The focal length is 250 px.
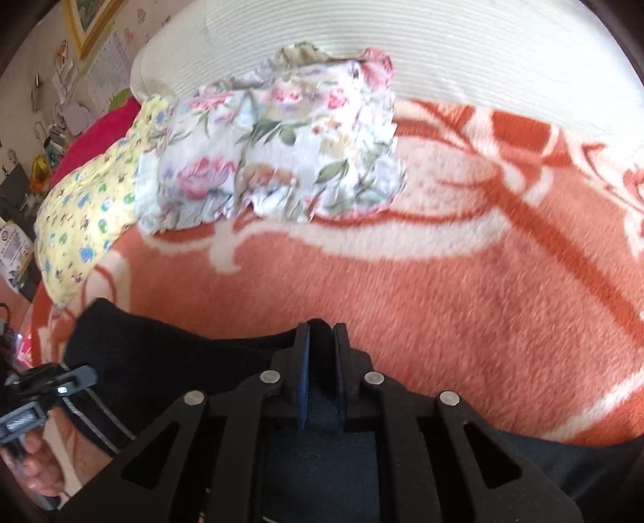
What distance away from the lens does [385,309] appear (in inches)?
7.57

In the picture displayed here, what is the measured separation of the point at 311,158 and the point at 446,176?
0.557 ft

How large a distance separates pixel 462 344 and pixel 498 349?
0.03m

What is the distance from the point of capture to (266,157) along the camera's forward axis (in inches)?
11.06

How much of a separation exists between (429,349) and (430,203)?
0.524ft

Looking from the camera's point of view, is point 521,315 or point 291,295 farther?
point 291,295

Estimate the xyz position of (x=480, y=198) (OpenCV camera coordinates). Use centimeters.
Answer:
(18.3, -7.5, 23.0)

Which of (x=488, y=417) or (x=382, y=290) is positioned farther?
(x=382, y=290)

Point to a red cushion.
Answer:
(93, 136)

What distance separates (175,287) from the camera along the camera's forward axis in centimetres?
27.1

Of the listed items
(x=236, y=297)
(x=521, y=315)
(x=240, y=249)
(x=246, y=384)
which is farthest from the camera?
(x=240, y=249)

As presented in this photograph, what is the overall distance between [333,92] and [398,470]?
0.37 m

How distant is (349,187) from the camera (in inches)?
11.18

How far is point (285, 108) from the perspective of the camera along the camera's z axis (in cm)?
28.4

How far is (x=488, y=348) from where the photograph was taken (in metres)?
0.15

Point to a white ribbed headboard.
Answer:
(402, 52)

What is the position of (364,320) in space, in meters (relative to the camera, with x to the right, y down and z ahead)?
(0.036, 0.044, 0.191)

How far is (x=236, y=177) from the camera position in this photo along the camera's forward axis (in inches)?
12.32

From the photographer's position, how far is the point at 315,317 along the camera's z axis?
0.662ft
